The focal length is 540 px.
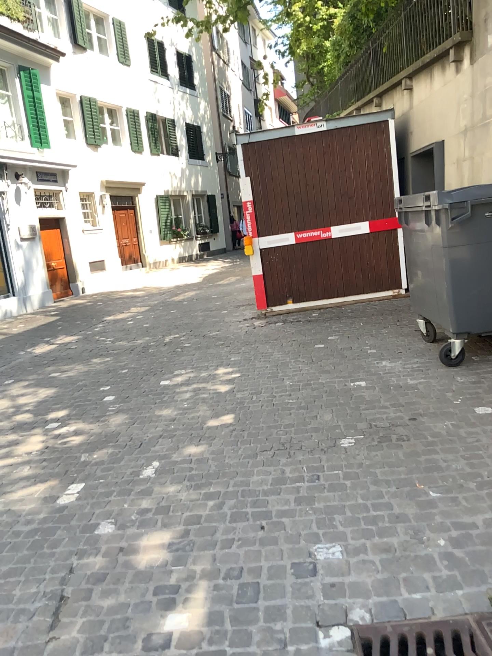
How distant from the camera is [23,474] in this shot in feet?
10.9

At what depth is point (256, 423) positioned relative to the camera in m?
3.65

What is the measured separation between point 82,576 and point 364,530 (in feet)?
3.82

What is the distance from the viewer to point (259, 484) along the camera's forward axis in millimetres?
2770

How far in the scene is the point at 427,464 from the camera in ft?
9.08

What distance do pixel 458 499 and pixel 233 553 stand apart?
1.02 m

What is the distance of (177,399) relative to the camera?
14.5ft

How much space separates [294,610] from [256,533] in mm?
495

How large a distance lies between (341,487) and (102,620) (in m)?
1.23

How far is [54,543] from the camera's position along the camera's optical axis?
2471mm

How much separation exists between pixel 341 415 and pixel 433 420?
1.92ft

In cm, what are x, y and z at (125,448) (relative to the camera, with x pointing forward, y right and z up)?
(350, -78, -78)

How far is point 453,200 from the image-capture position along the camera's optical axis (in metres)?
3.88

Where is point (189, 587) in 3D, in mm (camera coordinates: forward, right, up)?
(2051, -216, -981)

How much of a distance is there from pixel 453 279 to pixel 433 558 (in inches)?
96.0

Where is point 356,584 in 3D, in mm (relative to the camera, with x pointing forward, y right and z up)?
(1970, 395, -933)

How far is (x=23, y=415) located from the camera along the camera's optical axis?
179 inches

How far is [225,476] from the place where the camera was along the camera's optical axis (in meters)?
2.90
